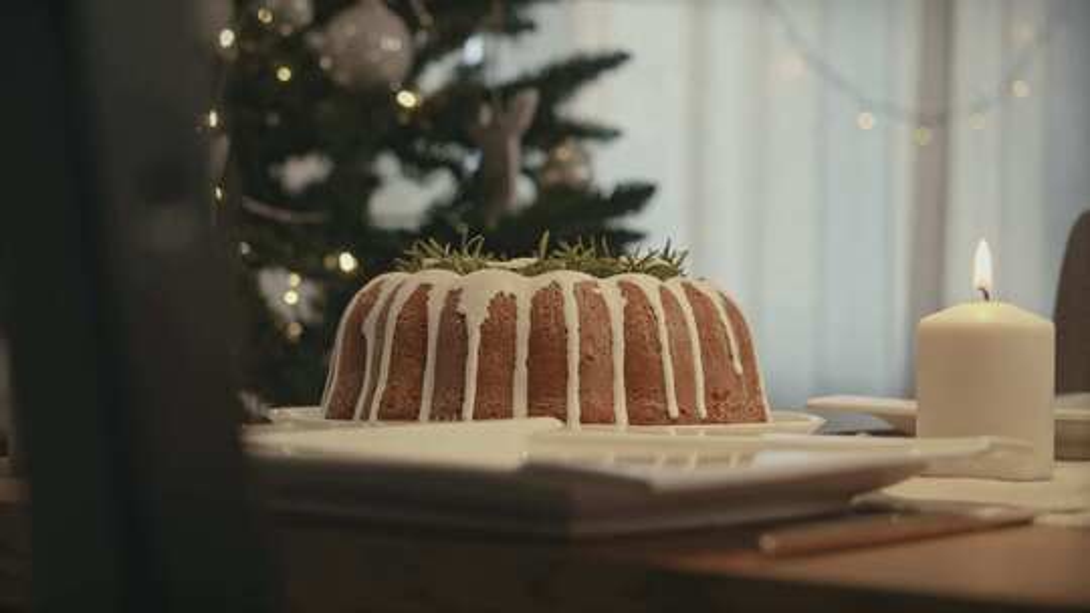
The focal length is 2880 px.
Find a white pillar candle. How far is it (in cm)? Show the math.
Position in the image: (988, 374)
Edge pixels: (977, 247), (1028, 478)
Size in the image = √((1028 − 977)² + (478 − 247)²) = 237 px
True size ≈ 12.0 cm
Distance = focal length × true size ÷ size in the image = 2880 × 12.0 ÷ 237 = 145.8 cm
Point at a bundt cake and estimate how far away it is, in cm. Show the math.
Position in the image: (546, 343)
Edge pixels: (336, 343), (751, 347)
Size in the image = √((751 − 336)² + (347 − 343)²) = 415 px
True size ≈ 22.8 cm
Distance = focal length × true size ÷ size in the image = 2880 × 22.8 ÷ 415 = 158.2 cm
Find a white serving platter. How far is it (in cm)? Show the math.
Position in the image: (576, 472)
Edge pixels: (261, 472), (988, 448)
Size in the image = √((988 − 261)² + (472 − 448)²) = 727 px
True size ≈ 28.3 cm
Distance = focal length × true size ÷ size in the image = 2880 × 28.3 ÷ 727 = 112.1 cm
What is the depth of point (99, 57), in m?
0.895
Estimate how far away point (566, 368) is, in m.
1.558
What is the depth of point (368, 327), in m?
1.616
